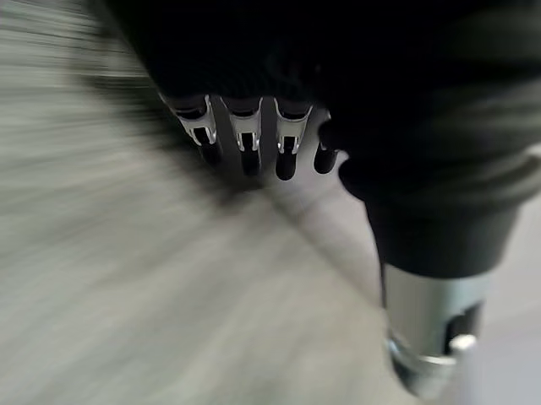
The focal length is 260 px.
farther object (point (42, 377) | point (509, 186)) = point (42, 377)
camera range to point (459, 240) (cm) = 9
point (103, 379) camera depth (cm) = 52
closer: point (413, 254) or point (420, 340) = point (413, 254)
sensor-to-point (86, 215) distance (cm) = 66
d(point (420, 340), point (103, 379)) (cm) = 59
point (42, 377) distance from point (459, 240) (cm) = 67
